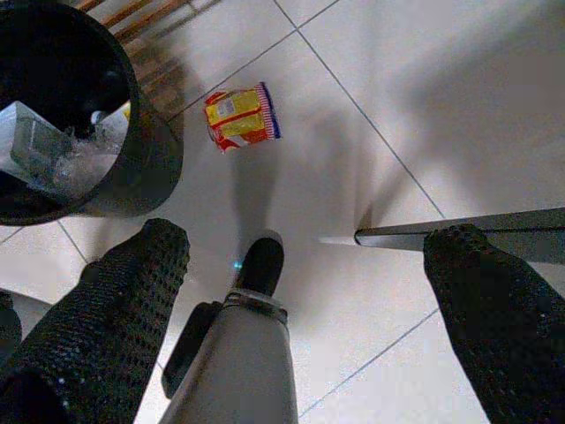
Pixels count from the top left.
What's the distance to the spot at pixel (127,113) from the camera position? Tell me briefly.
It's about 53.9 cm away.
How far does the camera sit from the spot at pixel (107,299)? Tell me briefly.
The camera is 6.6 cm from the spot at pixel (107,299).
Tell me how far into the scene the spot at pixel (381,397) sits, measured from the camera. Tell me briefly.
The depth is 59.0 cm.
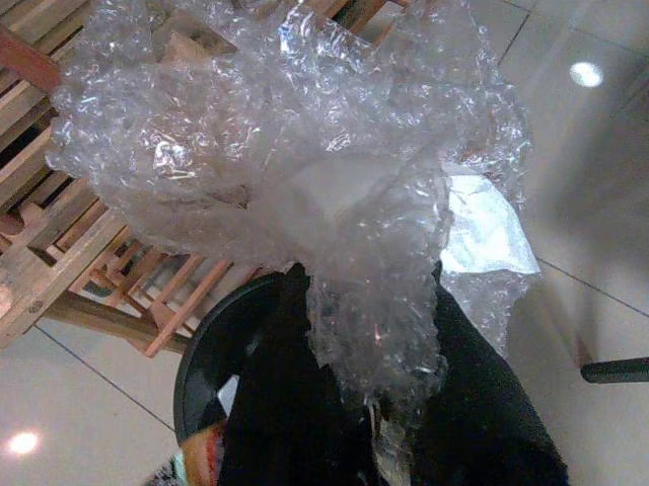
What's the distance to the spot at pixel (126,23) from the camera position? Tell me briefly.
It's about 11.5 cm away.
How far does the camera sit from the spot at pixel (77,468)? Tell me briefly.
The camera is 63.2 cm from the spot at pixel (77,468).
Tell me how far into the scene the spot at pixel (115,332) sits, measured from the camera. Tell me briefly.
The depth is 36.1 cm.
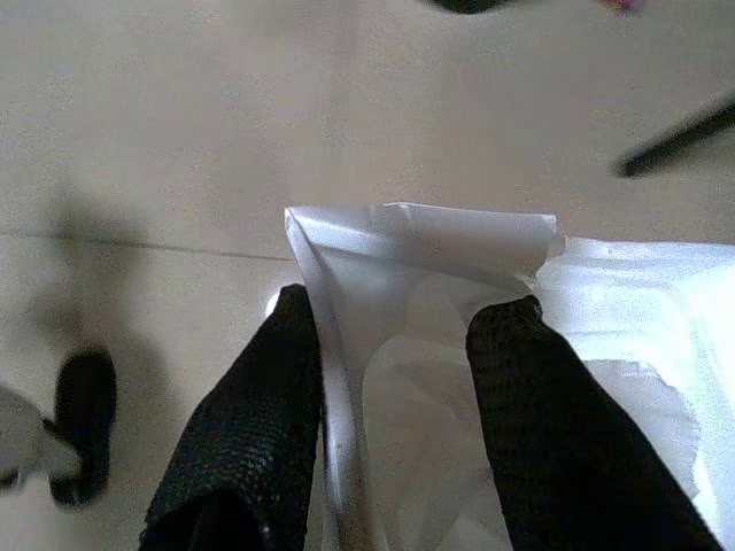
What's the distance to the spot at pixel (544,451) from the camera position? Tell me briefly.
It's about 6.4 cm away.
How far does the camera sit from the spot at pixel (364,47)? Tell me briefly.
The camera is 66.1 cm from the spot at pixel (364,47).
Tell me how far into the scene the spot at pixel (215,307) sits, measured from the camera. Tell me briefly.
The depth is 61.0 cm.
